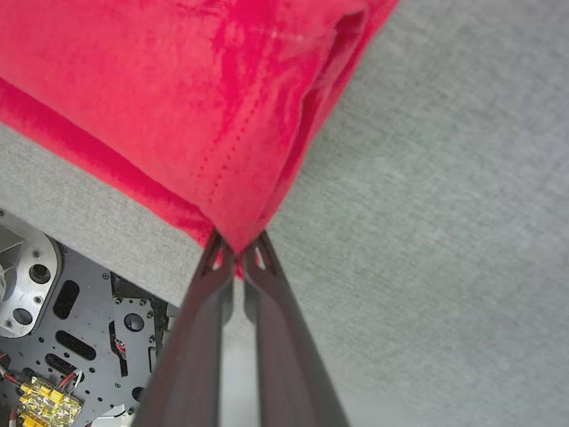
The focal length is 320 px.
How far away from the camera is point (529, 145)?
0.387ft

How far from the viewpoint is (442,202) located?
0.414 ft

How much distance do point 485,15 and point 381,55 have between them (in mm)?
31

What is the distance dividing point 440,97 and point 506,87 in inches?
0.76

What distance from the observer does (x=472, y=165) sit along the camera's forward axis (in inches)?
4.78

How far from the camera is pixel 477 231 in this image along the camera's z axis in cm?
12.9

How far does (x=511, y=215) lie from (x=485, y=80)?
4.9 centimetres

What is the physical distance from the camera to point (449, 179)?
0.12m

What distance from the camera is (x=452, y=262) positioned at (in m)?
0.13

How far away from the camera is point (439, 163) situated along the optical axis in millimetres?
122

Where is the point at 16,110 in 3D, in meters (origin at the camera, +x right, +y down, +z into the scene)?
(-0.106, -0.041, 0.111)

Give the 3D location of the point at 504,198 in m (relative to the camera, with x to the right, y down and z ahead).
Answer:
(0.077, -0.005, 0.125)

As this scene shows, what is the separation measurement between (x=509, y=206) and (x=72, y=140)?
16.6cm

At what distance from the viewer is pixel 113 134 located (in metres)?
0.11

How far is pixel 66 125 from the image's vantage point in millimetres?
114

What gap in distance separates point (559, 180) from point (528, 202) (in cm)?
1.1

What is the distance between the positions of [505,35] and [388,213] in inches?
2.59

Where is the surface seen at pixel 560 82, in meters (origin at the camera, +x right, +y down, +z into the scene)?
(0.086, -0.041, 0.111)
